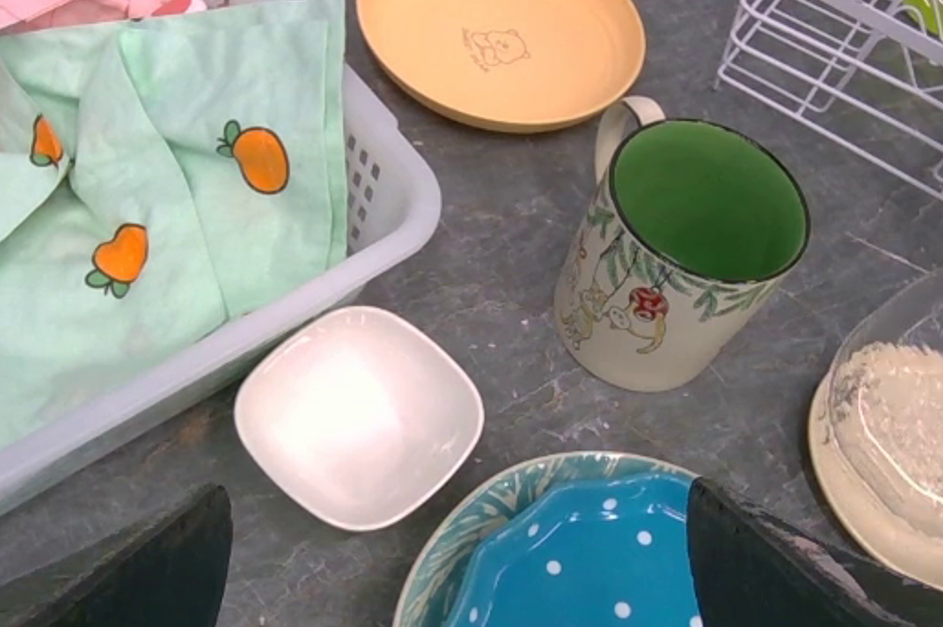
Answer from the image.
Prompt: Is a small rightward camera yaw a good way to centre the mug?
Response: yes

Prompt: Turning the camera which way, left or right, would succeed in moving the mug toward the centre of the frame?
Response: right

